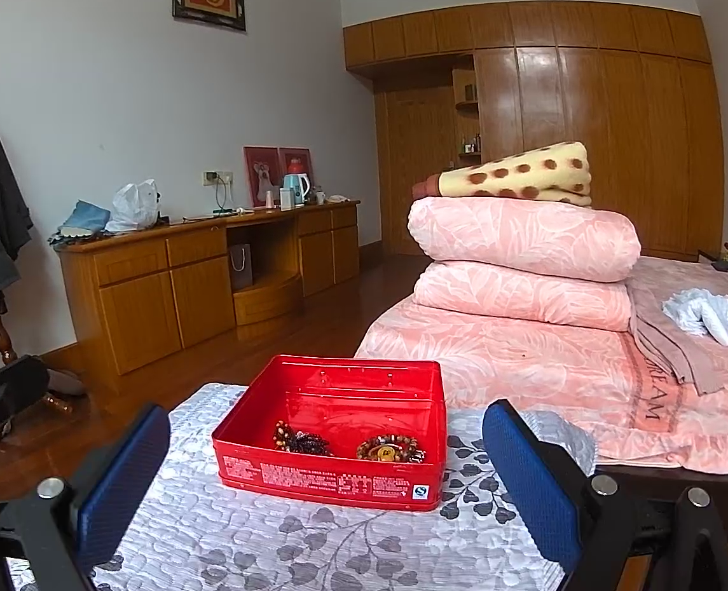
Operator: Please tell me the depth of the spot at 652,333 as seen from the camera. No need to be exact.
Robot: The camera is 0.79 meters from the spot at 652,333.
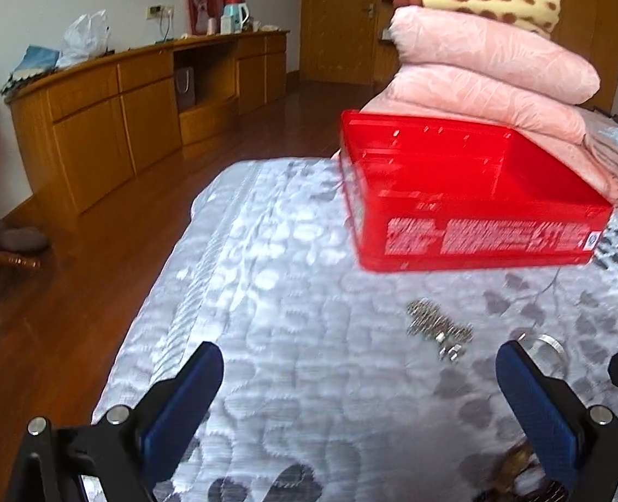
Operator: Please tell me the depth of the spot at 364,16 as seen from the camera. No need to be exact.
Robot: The camera is 3.12 meters from the spot at 364,16.
